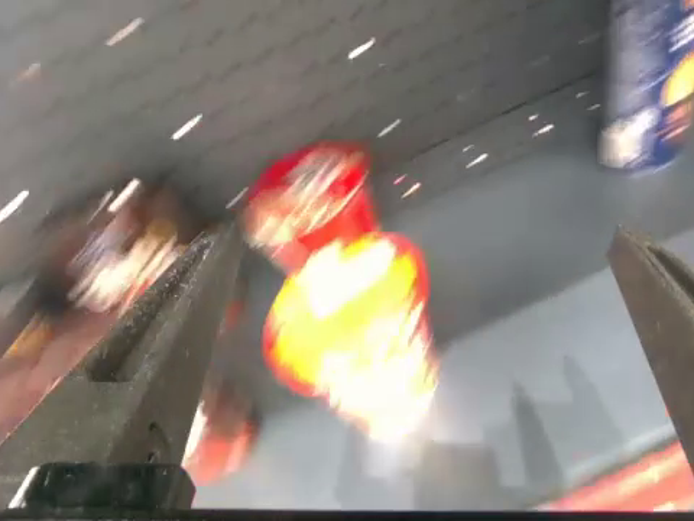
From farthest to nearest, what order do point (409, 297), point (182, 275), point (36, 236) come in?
point (36, 236)
point (409, 297)
point (182, 275)

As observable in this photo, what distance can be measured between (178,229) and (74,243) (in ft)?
0.232

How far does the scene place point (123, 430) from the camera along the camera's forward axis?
7.0cm

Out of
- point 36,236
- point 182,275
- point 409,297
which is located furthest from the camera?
point 36,236

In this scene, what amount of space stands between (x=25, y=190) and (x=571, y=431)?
42.3 centimetres

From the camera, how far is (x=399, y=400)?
1.005 feet

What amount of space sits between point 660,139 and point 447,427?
298 millimetres

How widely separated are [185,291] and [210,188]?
337 millimetres

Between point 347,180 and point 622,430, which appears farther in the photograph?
point 347,180

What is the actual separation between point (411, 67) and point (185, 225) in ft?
0.748

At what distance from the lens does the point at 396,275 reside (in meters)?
0.279

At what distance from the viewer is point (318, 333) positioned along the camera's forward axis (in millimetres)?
267

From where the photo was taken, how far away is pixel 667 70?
33.5 cm

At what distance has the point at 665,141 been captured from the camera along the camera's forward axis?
37.8 centimetres

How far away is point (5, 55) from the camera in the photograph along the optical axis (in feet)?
1.039

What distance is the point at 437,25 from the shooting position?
1.240 feet

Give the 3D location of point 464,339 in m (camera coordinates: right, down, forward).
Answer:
(0.091, 0.060, 0.355)

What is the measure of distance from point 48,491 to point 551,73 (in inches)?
18.76

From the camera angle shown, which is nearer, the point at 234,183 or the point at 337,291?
the point at 337,291

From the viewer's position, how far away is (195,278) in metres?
0.100

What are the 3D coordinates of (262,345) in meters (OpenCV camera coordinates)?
(-0.072, 0.073, 0.418)

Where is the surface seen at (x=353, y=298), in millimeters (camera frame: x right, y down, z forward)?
(5, 22, 278)

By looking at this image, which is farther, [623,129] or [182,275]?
[623,129]
